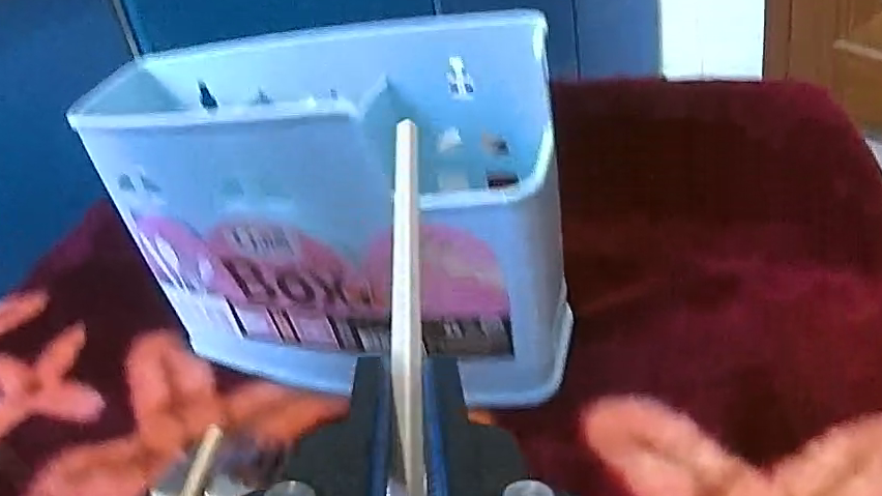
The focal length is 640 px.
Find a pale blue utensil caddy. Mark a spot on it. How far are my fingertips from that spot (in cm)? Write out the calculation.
Where the fingertips would meet: at (405, 390), depth ≈ 12.9 cm
Pale blue utensil caddy: at (337, 209), depth ≈ 21.0 cm
Forward = object depth − fingertip depth = 21.0 − 12.9 = 8.1 cm
Right of the fingertips ≈ -2.2 cm
Down from the fingertips ≈ -3.8 cm
Total distance = √(forward² + right² + down²) = √(8.1² + (-2.2)² + (-3.8)²) = 9.2 cm
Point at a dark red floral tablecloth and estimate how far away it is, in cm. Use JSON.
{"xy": [762, 284], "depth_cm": 27.0}
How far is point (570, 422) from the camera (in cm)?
23.7
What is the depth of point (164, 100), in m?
0.291
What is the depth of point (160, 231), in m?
0.254
